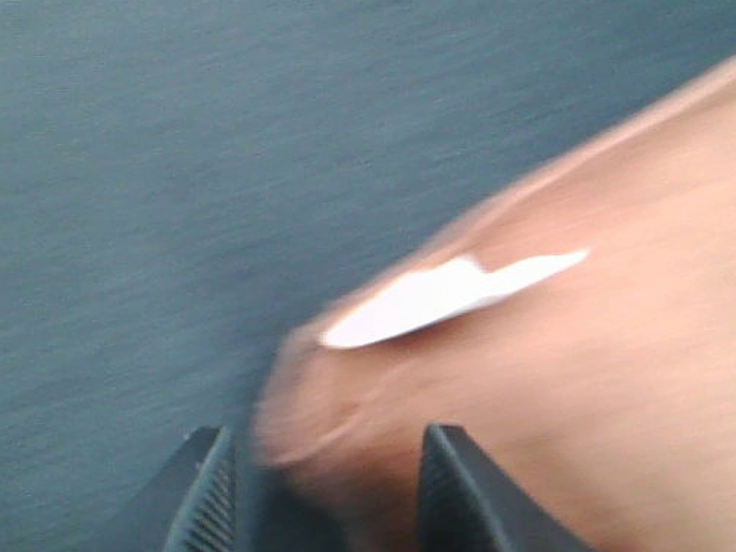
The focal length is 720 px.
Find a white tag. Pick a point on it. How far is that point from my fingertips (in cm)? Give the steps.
Where the fingertips would meet: at (324, 478), depth ~ 12.1 cm
White tag: at (431, 297), depth ~ 16.0 cm
Ahead = object depth - fingertip depth = 16.0 - 12.1 = 3.9 cm
Right of the fingertips ~ 2.4 cm
Down from the fingertips ~ -3.0 cm
Total distance = sqrt(ahead**2 + right**2 + down**2) = sqrt(3.9**2 + 2.4**2 + (-3.0)**2) = 5.5 cm
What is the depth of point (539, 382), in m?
0.148
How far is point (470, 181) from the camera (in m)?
0.180
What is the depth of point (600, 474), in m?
0.135
